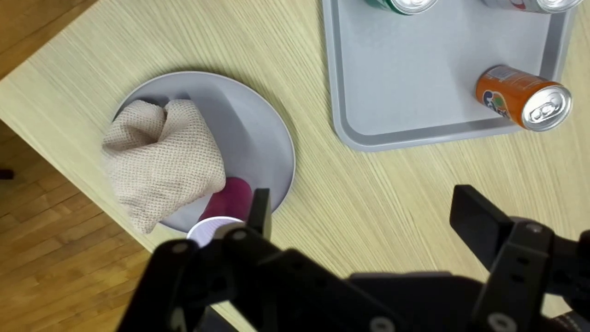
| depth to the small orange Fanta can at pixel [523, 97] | 37 centimeters |
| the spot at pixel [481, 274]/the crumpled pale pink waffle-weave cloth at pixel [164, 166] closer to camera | the crumpled pale pink waffle-weave cloth at pixel [164, 166] |
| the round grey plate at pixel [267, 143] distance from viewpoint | 49 centimeters |
